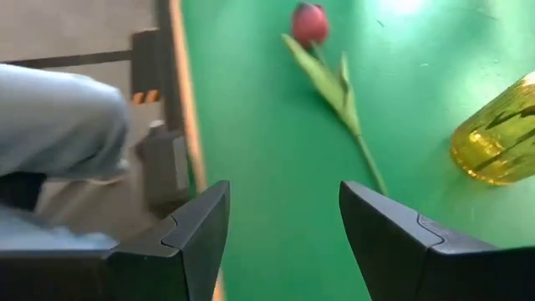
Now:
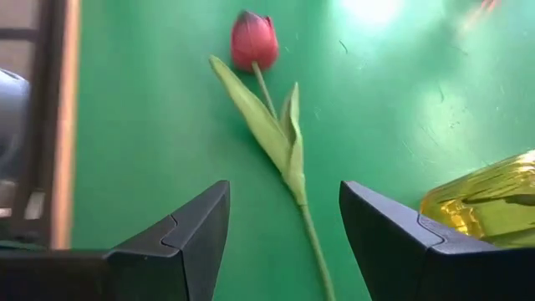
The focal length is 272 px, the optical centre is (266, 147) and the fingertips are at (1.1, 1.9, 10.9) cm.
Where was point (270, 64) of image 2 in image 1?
[323, 39]
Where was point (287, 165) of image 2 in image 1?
[343, 109]
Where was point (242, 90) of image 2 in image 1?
[306, 57]
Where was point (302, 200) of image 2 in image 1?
[356, 132]
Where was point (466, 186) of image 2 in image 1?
[485, 116]
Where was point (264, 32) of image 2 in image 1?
[317, 15]
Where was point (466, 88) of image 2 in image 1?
[496, 46]
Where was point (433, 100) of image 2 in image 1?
[463, 58]
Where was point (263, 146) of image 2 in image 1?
[324, 96]
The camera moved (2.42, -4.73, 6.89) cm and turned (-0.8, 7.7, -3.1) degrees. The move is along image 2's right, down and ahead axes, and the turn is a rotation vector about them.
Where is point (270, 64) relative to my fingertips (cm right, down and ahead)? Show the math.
Match in image 1: (323, 39)
Lens distortion: small
Without the rotation = (323, 39) rotated by (0.8, -7.7, 3.1) degrees = (292, 39)
Shift in y = 39 - 64 = -25 px
Pixels from centre = 39 - 147 = -108 px
Depth = (focal length · move down - pixels from centre · move ahead) / shift = (272 · (-4.73) - (-108) · 6.89) / (-25) = (-1286.56 - (-744.12)) / (-25) = -542.44 / (-25) = 21.7 cm
Right of the camera = (x - centre x) · depth / focal length = (270 - 266) · 21.7 / 272 = 0.3 cm
Down from the camera = (y - centre y) · depth / focal length = (64 - 147) · 21.7 / 272 = -6.6 cm
From the fingertips = (right, down, depth) - fingertips = (0.3, -6.6, 21.7) - (1.1, 1.9, 10.9) = (-0.8, -8.5, 10.8) cm
If I closed now, would that point be between the fingertips? no
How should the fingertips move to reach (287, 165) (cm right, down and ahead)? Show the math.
Match in image 1: (343, 109)
Lens distortion: small
Without the rotation = (343, 109) rotated by (0.8, -7.7, 3.1) degrees = (307, 109)
Shift in y = 109 - 165 = -56 px
Pixels from centre = 109 - 147 = -38 px
Depth = (focal length · move down - pixels from centre · move ahead) / shift = (272 · (-4.73) - (-38) · 6.89) / (-56) = (-1286.56 - (-261.82)) / (-56) = -1024.74 / (-56) = 18.3 cm
Right of the camera = (x - centre x) · depth / focal length = (287 - 266) · 18.3 / 272 = 1.4 cm
Down from the camera = (y - centre y) · depth / focal length = (165 - 147) · 18.3 / 272 = 1.2 cm
From the fingertips = (right, down, depth) - fingertips = (1.4, 1.2, 18.3) - (1.1, 1.9, 10.9) = (0.3, -0.7, 7.4) cm
If I closed now, would that point be between the fingertips? no
